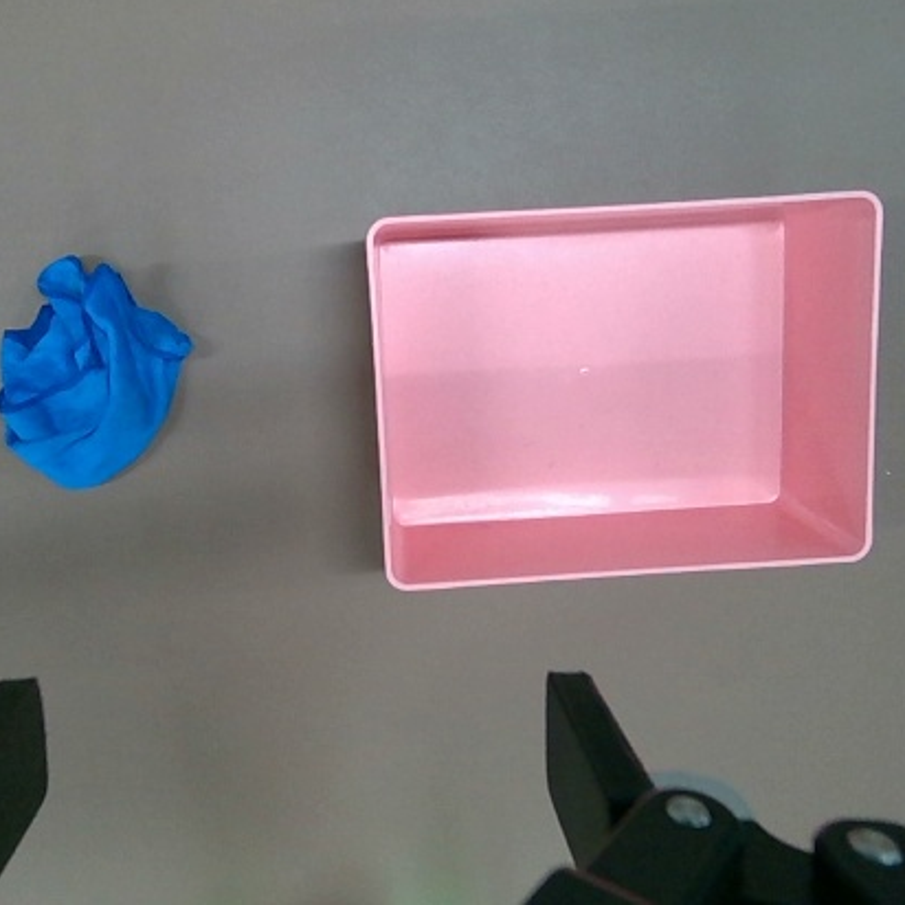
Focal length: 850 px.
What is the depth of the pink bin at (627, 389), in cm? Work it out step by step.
Actual size ≈ 33.6 cm
Opposite edges: (378, 404), (876, 377)
Apparent size = √((876 − 378)² + (404 − 377)²) = 499 px
Depth = focal length × actual size / apparent size = 850 × 33.6 / 499 = 57.2 cm
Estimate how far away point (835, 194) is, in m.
0.538
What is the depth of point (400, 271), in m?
0.622
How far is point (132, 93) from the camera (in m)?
0.597
